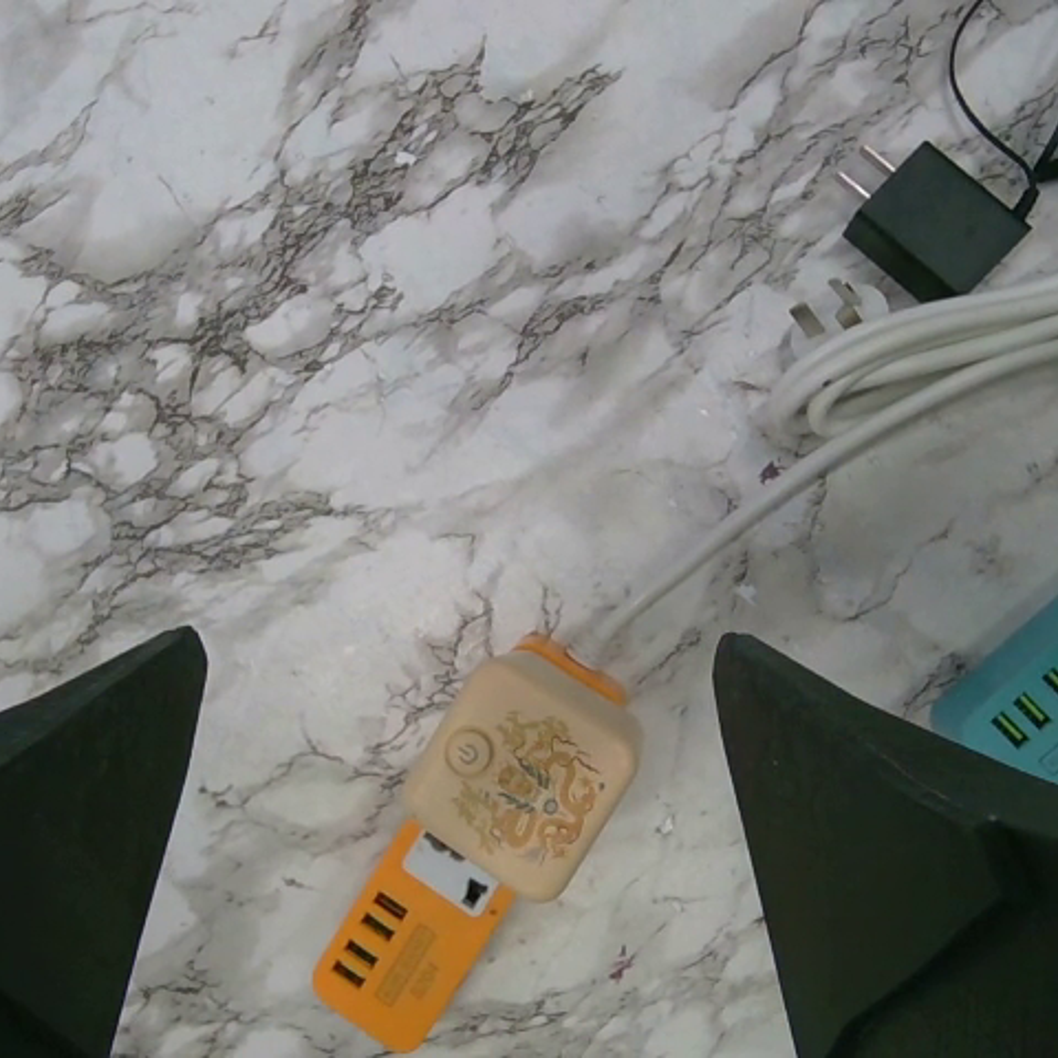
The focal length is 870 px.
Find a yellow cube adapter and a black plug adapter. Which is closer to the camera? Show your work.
Yellow cube adapter: at (521, 776), depth ≈ 25.2 cm
Black plug adapter: at (937, 232), depth ≈ 29.7 cm
Compare the depths: 25.2 < 29.7
Closer: yellow cube adapter
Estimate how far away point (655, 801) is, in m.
0.335
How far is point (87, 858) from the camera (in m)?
0.107
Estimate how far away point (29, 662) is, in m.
0.381
